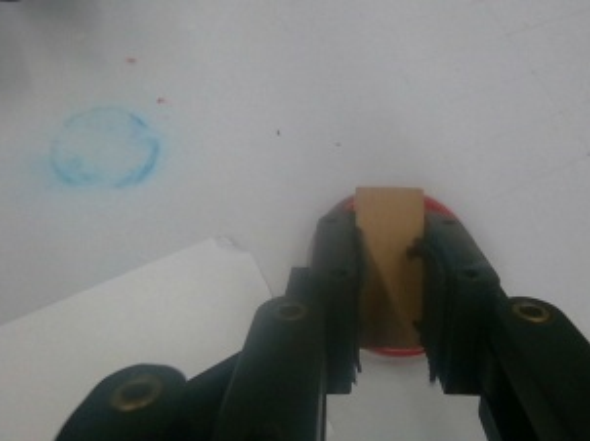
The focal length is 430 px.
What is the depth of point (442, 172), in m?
0.22
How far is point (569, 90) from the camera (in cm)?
25.4
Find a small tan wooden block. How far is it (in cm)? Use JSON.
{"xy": [387, 205], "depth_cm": 9.5}
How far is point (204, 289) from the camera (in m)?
0.19
